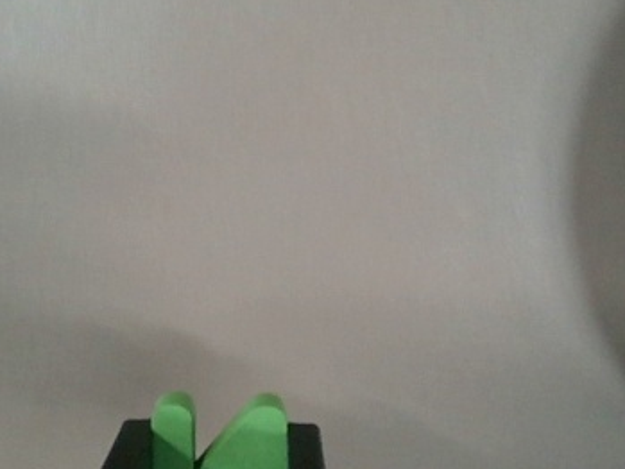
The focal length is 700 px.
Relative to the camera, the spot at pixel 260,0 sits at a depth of 200 mm.
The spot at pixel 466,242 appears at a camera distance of 210 mm.
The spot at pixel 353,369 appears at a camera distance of 212 mm.
